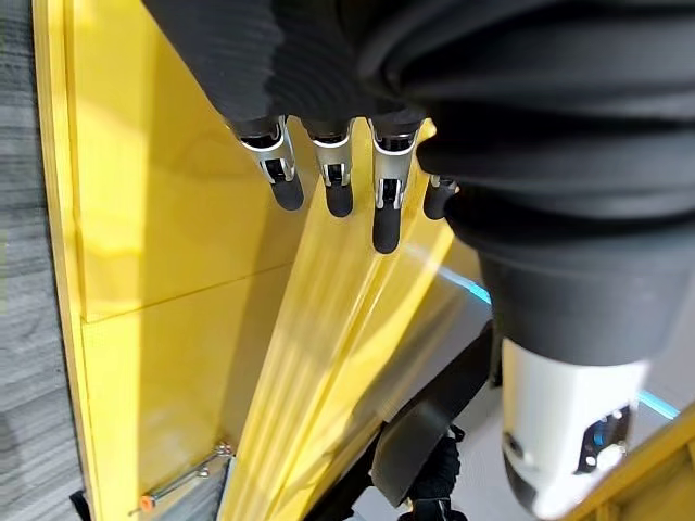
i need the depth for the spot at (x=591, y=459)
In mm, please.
around 77 millimetres
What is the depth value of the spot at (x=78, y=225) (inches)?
around 13.7 inches
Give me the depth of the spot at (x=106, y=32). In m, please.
around 0.290 metres
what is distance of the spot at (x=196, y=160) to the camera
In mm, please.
around 411 millimetres
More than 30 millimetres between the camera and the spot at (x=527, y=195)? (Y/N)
Y
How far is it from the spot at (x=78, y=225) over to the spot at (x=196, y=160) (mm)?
around 142 millimetres
